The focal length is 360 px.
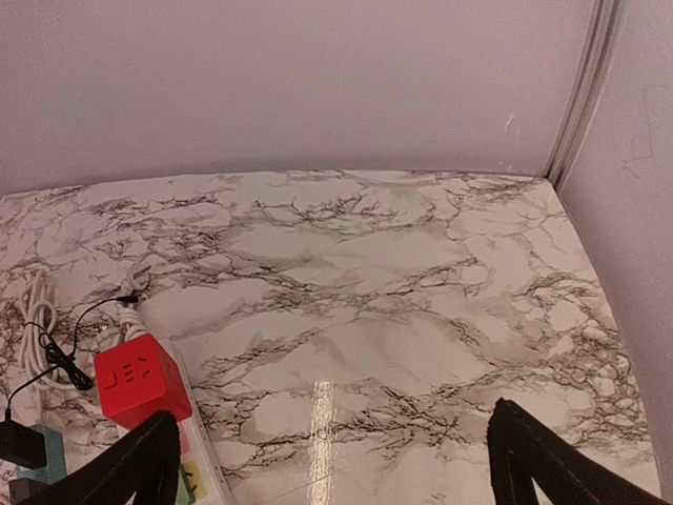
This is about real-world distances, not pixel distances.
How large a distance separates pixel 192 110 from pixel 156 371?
391 millimetres

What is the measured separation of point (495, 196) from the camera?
495 millimetres

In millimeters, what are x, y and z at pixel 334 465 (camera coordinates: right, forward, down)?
(6, 275, 185)

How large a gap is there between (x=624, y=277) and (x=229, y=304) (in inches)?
19.40

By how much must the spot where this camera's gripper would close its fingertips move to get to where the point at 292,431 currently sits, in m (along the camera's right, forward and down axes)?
(-0.032, 0.203, 0.111)

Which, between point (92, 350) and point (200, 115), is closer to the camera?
point (92, 350)

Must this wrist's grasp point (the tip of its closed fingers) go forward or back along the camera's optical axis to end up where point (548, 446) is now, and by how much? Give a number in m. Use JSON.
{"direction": "back", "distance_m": 0.028}

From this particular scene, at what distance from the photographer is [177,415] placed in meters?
0.263

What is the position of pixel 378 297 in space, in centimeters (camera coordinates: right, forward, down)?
(5.5, 39.0, 5.2)

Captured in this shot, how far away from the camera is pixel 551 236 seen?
17.30 inches

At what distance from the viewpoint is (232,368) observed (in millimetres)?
340

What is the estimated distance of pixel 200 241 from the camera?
0.458 metres

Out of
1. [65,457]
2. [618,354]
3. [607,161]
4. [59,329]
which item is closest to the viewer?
[65,457]

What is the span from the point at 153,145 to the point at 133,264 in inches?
8.44

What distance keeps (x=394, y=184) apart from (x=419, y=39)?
0.210 metres

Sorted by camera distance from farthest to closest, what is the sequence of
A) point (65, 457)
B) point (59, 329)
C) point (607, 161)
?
point (607, 161) > point (59, 329) > point (65, 457)

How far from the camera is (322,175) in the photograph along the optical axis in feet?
1.766

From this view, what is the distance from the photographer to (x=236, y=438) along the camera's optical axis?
0.293 metres

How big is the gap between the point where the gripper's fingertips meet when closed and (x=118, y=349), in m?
0.239

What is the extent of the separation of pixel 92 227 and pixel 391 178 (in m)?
0.475

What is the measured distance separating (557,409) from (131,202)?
2.097ft

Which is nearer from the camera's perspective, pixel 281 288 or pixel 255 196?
pixel 281 288

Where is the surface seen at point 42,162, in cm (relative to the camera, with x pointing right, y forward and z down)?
(-55.7, 54.3, -17.0)

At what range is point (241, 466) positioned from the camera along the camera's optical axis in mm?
275

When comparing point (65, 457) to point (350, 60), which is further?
point (350, 60)

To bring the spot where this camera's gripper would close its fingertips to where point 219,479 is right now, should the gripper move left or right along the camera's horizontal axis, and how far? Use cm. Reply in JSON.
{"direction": "left", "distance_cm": 9.0}

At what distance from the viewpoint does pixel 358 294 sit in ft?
1.297
